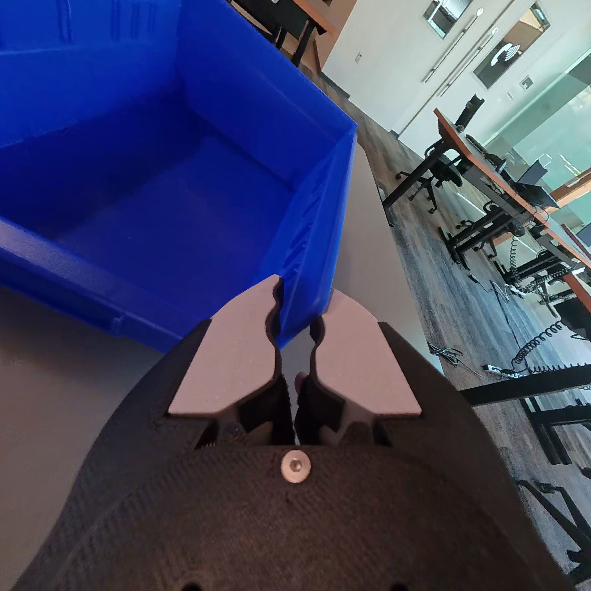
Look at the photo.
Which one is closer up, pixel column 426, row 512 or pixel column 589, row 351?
pixel column 426, row 512
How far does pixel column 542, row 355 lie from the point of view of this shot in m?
2.59 m
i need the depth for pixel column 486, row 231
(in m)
2.67 m
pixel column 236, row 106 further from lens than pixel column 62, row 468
yes
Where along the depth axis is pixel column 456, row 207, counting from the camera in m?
4.01 m
